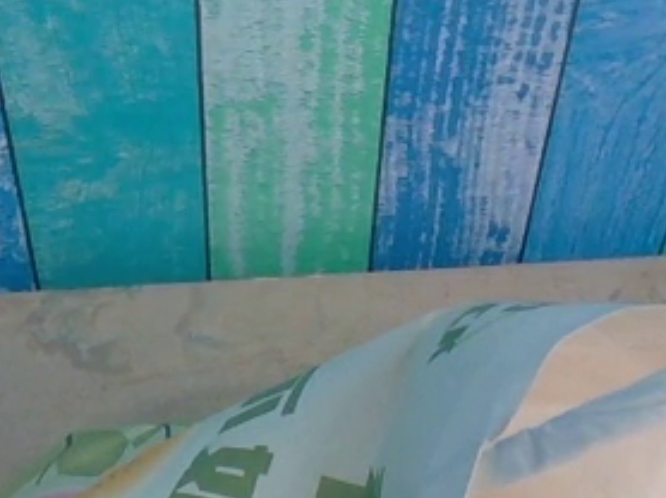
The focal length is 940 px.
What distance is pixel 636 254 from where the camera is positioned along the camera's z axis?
1.931ft

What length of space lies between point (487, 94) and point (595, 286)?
5.18 inches

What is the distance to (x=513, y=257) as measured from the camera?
57.5 cm

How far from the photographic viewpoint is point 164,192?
20.25 inches

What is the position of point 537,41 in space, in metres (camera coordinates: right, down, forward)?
(0.107, -0.107, 0.494)

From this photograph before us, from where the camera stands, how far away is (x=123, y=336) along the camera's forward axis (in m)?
0.492

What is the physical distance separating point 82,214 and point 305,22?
15.7 centimetres

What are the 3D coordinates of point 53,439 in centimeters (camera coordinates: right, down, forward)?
(-13.0, 8.9, 43.6)

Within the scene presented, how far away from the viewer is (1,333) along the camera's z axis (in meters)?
0.488

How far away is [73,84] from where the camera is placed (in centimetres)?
47.2

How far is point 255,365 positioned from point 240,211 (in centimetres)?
9.4

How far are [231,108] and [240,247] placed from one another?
0.284 ft

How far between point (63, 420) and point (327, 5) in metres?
0.235

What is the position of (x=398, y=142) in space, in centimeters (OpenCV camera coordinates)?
(3.6, -5.7, 51.8)

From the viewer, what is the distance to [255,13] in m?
0.465

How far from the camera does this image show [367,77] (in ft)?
1.616

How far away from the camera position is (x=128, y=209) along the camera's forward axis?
51.7 centimetres
